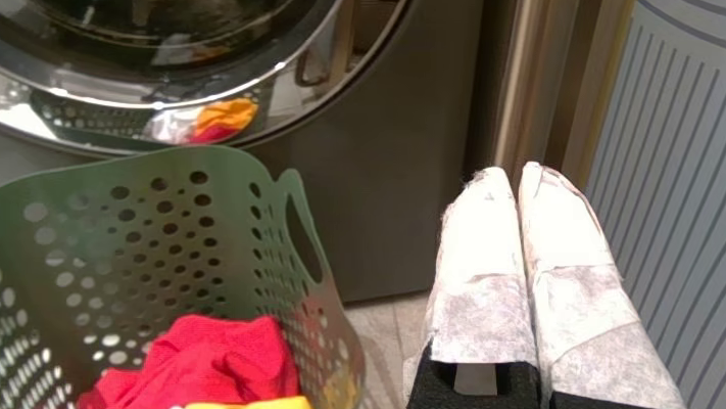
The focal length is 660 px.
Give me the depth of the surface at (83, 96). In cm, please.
67.8 cm
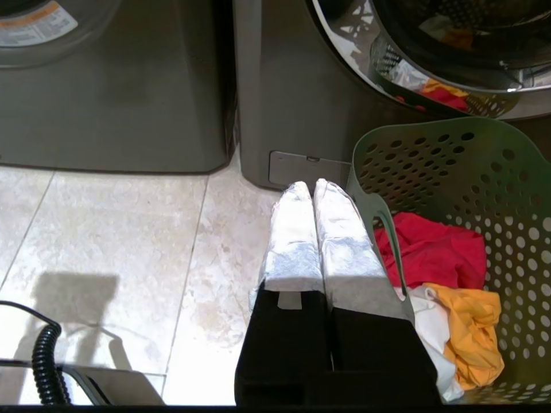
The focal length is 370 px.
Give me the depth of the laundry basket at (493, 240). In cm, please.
60.9 cm
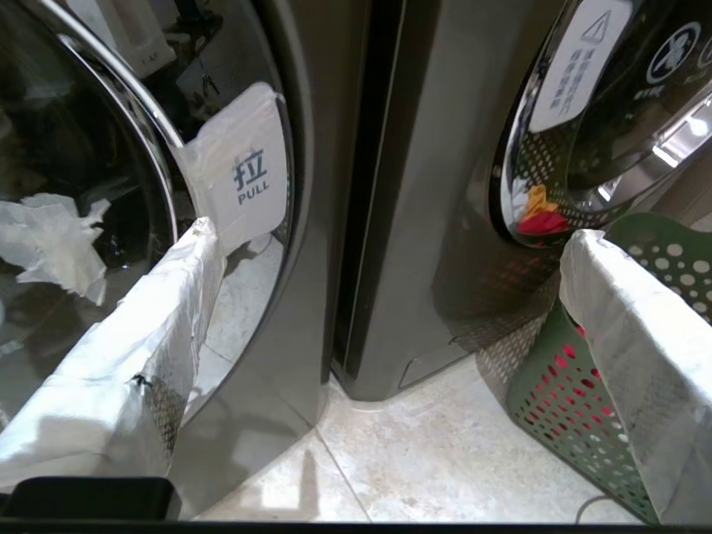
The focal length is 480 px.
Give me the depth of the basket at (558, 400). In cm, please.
64.9 cm
